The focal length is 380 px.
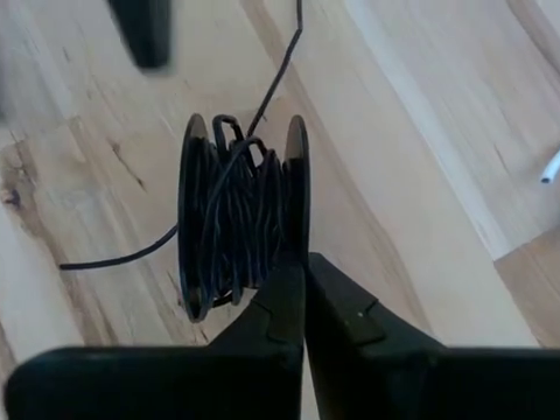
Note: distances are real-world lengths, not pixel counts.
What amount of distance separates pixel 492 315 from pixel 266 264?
11.0 centimetres

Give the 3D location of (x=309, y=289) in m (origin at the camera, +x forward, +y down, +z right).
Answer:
(0.087, 0.018, 0.007)

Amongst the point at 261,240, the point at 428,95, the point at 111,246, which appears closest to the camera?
the point at 261,240

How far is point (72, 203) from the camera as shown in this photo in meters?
0.155

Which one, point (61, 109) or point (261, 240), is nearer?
point (261, 240)

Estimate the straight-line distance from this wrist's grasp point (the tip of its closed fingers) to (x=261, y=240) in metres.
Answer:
0.016

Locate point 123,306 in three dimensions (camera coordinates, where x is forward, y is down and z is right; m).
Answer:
(0.151, 0.039, -0.064)

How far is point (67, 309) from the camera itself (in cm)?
14.9

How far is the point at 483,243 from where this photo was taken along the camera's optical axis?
0.545 feet

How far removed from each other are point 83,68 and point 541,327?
230 mm

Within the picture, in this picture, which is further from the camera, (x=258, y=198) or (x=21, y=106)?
(x=21, y=106)

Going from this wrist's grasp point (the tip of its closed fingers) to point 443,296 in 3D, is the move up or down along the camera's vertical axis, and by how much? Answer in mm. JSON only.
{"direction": "down", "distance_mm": 19}

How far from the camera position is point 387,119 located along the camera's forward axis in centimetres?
17.0

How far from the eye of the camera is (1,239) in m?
0.150

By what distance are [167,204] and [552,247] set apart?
0.556 feet

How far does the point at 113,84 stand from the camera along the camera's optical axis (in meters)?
0.163

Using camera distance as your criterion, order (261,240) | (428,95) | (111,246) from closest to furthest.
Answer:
(261,240)
(111,246)
(428,95)

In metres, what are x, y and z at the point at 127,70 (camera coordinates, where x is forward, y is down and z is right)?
(0.164, -0.062, -0.068)

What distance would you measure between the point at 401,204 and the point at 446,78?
0.064 meters

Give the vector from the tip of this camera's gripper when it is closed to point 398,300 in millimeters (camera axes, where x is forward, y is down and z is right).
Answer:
(50, 21, 43)

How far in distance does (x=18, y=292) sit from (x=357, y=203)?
0.477 feet

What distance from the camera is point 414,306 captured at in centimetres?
16.0

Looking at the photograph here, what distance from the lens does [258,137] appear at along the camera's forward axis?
16.5cm

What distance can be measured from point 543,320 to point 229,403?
17.7 cm

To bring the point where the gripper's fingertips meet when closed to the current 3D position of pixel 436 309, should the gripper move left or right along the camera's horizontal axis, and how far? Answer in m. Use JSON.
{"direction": "right", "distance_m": 0.059}

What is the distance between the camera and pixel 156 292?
0.153 m

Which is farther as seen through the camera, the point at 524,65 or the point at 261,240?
the point at 524,65
